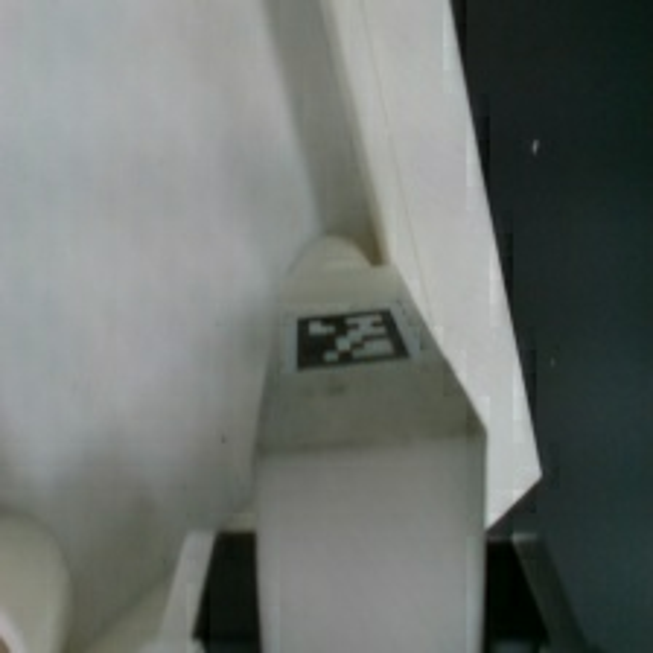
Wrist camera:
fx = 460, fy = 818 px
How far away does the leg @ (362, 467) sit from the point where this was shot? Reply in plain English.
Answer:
Close to 5.9 centimeters.
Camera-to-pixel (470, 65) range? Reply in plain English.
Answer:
Depth: 14.6 centimeters.
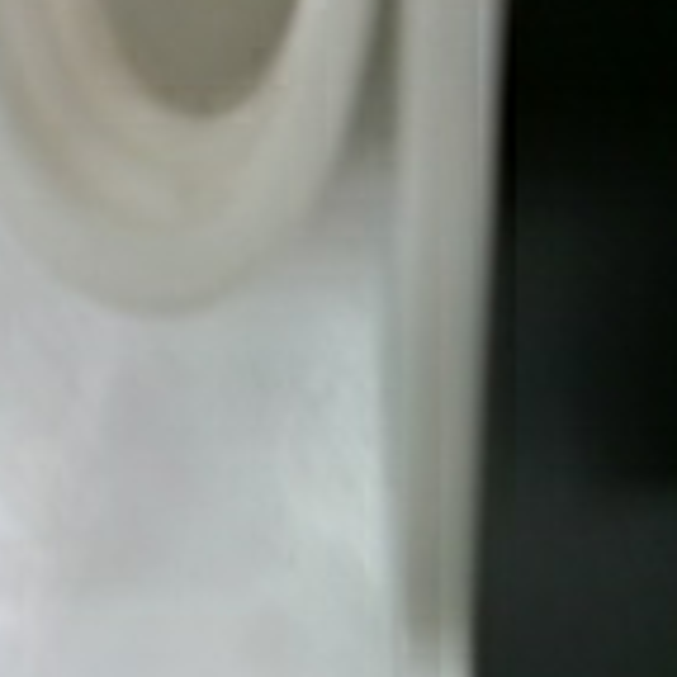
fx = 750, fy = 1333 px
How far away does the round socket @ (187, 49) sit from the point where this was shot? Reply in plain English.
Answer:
Close to 8.5 centimeters.
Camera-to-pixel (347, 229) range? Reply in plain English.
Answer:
Depth: 9.0 centimeters.
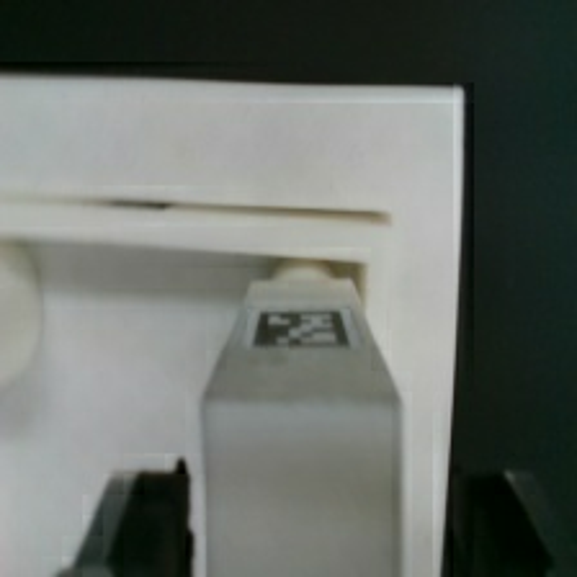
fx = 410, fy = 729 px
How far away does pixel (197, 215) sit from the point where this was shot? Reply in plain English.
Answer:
Close to 12.0 centimeters.
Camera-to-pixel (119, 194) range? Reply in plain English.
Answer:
Depth: 12.0 centimeters.
